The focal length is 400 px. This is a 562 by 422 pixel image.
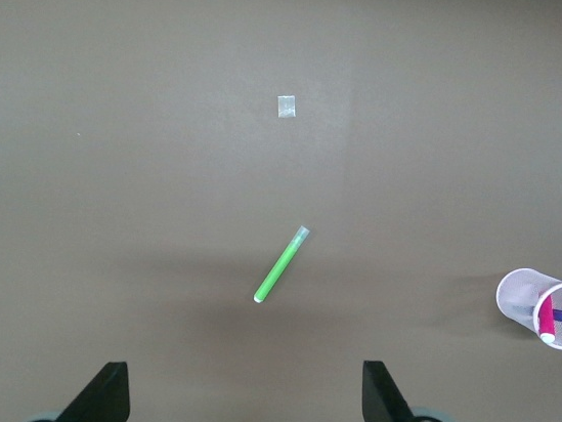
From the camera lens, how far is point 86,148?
22.19 inches

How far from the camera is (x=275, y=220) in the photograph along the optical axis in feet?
1.91

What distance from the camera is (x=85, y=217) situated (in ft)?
1.88

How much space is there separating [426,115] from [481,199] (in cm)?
14.8

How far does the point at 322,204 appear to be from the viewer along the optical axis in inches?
22.83

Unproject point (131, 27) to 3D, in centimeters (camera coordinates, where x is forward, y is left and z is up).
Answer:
(54.8, 20.8, 25.5)

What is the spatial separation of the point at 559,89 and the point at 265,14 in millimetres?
427

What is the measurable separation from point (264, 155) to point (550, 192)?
42.0cm

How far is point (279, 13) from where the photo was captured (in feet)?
1.81

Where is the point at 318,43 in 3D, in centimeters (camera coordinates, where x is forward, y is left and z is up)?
(55.6, -5.2, 23.3)

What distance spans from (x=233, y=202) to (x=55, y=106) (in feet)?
0.94

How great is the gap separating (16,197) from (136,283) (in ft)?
0.70

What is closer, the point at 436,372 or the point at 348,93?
the point at 348,93

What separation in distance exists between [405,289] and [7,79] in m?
0.65

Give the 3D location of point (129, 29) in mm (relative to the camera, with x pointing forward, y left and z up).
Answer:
(548, 211, 253)

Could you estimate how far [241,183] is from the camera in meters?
0.57

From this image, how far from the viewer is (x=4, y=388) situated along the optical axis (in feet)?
1.96

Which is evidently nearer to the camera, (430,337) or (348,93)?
(348,93)

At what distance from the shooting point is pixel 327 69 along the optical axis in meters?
0.56

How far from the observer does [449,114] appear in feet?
1.87

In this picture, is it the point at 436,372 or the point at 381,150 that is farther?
the point at 436,372
